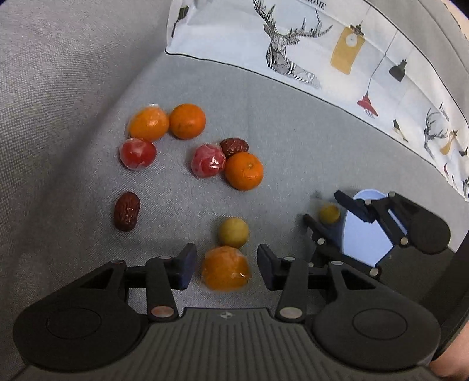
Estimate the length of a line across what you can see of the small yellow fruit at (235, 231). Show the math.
Actual span ≈ 2.7 cm
Endpoints: (219, 228), (248, 235)
Span in the image = √((248 - 219)² + (235 - 228)²) = 30 px
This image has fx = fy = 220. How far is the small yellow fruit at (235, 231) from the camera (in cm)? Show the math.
Distance = focal length · actual span / span in the image = 220 · 2.7 / 30 = 19.8 cm
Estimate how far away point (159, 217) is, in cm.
19.1
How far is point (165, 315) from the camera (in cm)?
5.9
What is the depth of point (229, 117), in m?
0.260
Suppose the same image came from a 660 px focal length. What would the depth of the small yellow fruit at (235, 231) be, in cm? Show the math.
Distance = focal length · actual span / span in the image = 660 · 2.7 / 30 = 59.4 cm
